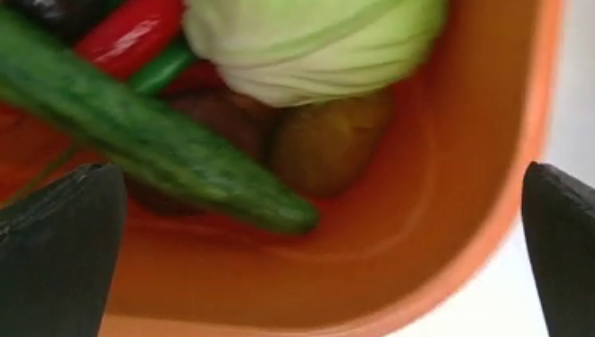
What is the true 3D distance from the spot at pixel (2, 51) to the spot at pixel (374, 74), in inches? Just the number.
5.1
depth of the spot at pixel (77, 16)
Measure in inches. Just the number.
10.4
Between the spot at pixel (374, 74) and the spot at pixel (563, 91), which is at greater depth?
spot at pixel (563, 91)
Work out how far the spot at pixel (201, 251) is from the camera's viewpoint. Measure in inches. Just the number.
10.5
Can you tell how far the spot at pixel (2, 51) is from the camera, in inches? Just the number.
9.5
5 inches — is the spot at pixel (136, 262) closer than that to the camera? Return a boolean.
false
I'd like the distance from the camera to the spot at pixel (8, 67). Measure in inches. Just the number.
9.5
